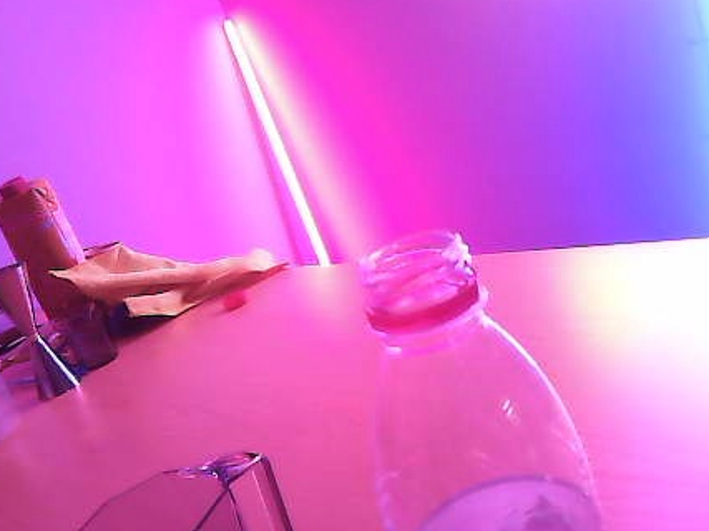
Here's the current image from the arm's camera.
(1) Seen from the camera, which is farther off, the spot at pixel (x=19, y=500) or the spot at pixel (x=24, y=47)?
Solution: The spot at pixel (x=24, y=47).
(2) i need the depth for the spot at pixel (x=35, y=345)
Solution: 97.0 cm.
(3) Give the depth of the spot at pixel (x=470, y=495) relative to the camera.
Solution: 20.3 cm.
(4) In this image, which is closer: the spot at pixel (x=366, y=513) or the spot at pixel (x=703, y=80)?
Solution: The spot at pixel (x=366, y=513).
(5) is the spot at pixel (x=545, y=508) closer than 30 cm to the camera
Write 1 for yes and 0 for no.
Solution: 1
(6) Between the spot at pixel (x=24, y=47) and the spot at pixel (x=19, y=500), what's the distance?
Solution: 178.0 cm.
